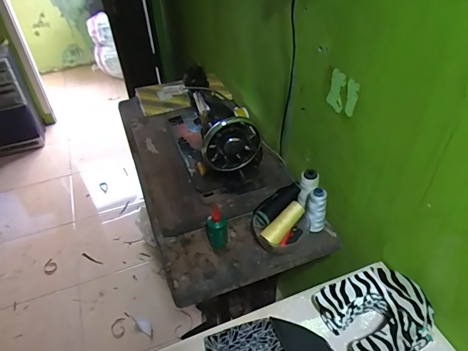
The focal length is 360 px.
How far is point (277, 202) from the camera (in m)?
0.800
